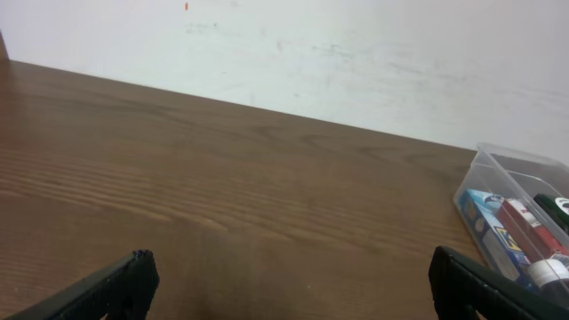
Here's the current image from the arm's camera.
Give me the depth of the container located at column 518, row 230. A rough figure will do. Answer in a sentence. Its depth is about 34 cm.
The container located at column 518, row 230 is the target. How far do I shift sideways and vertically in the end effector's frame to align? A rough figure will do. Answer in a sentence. You'd move 27 cm to the right and 15 cm down.
